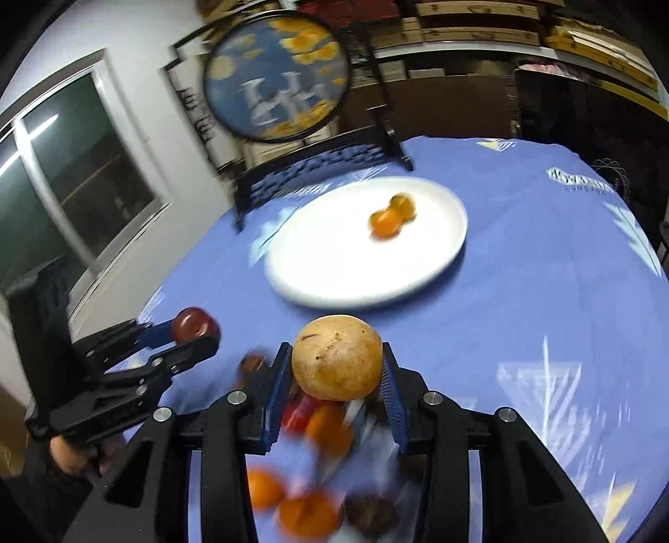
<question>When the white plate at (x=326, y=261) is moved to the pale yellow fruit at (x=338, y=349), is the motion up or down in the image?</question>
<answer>down</answer>
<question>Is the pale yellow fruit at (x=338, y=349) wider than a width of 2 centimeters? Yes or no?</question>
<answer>yes</answer>
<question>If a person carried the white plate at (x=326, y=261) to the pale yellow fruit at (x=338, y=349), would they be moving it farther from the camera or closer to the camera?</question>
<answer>closer</answer>
